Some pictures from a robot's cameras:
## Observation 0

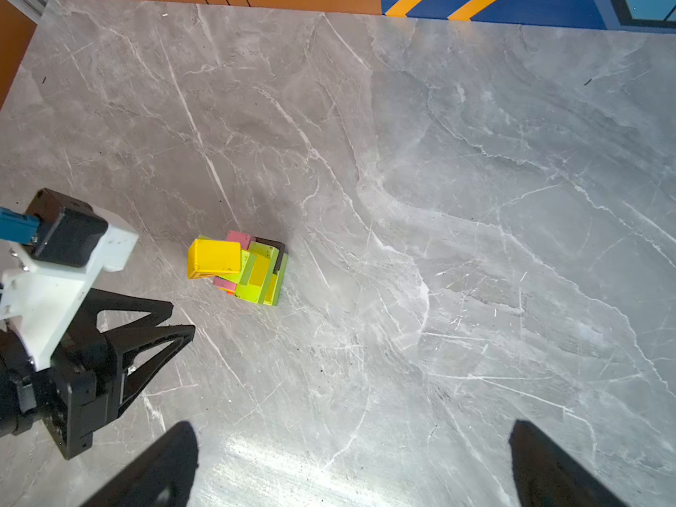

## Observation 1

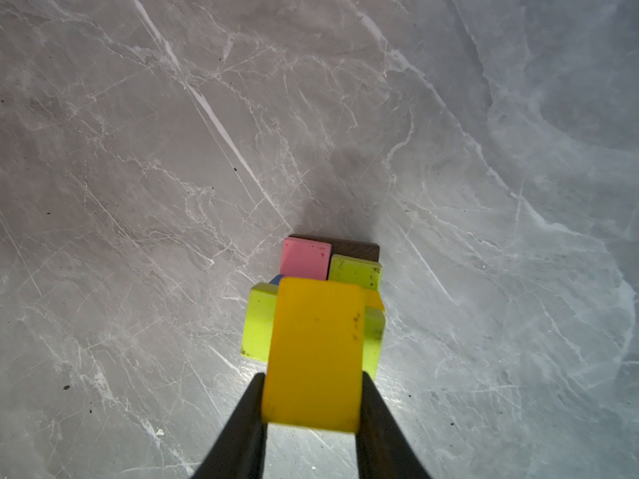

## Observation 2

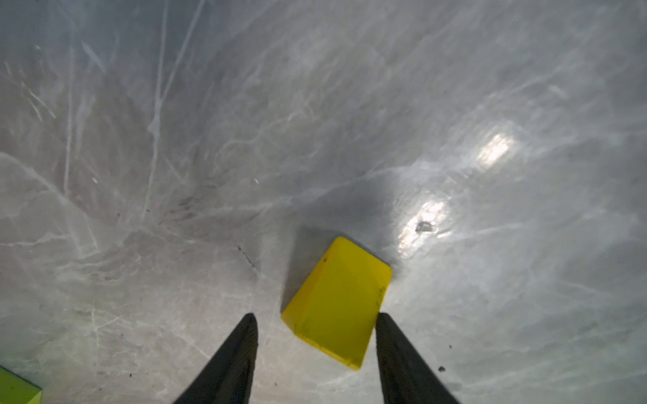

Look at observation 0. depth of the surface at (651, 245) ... 31.0cm
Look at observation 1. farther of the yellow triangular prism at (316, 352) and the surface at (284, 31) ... the surface at (284, 31)
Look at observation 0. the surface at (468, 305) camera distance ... 33.8cm
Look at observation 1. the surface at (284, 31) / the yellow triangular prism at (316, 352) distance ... 20.8cm
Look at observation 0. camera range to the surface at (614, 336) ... 30.2cm
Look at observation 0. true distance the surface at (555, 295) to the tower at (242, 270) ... 31.7cm
